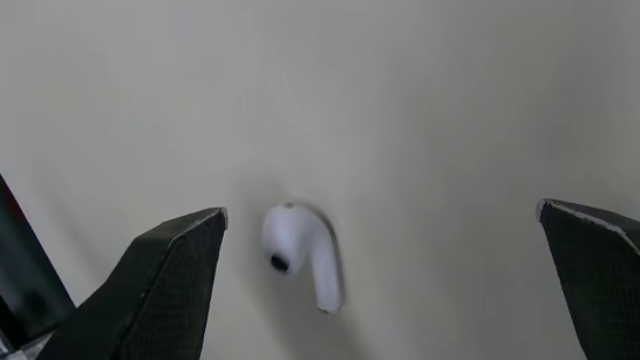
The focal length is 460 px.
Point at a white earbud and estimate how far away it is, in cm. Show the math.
Pixel: (297, 238)
Edges: (268, 217), (339, 280)
Apparent size = sqrt((339 - 268)^2 + (280 - 217)^2) = 95 px
Physical size ≈ 2.6 cm
Distance = focal length * physical size / apparent size = 460 * 2.6 / 95 = 12.6 cm
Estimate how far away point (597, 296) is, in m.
0.078
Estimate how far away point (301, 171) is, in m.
0.117
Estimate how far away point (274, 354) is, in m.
0.130
